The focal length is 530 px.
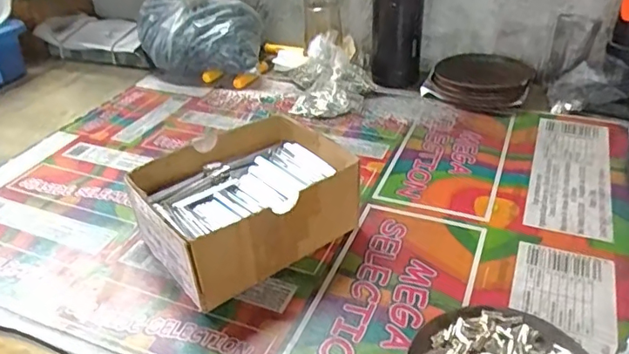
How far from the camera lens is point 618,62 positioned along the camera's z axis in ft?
1.990

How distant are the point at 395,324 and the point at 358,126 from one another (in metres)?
0.296

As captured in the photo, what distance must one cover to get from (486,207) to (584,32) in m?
0.293

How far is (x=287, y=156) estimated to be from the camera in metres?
0.480

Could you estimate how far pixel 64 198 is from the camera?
523 mm

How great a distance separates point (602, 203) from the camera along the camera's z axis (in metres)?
0.482

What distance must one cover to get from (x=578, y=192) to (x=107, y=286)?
429 mm

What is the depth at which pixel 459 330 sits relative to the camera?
1.145 feet

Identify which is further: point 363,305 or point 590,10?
point 590,10

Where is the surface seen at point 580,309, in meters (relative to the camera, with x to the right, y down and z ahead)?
(0.193, 0.096, 0.382)

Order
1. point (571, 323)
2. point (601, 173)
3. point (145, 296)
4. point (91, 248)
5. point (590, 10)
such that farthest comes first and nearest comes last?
point (590, 10) > point (601, 173) > point (91, 248) > point (145, 296) > point (571, 323)

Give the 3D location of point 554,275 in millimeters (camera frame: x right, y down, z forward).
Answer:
(187, 76, 410)

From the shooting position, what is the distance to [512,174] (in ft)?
1.725

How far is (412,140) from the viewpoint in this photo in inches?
23.14

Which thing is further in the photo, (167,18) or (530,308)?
(167,18)

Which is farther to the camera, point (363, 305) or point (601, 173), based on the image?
point (601, 173)

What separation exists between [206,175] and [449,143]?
0.892 feet

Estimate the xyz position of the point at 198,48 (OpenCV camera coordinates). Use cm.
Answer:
(-15.5, -17.1, 69.9)

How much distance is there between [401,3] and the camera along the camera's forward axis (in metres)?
0.648

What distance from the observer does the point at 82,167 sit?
0.570m

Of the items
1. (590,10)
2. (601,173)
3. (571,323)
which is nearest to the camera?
(571,323)

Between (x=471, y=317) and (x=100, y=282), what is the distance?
0.287 m

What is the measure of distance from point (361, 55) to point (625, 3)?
331 mm
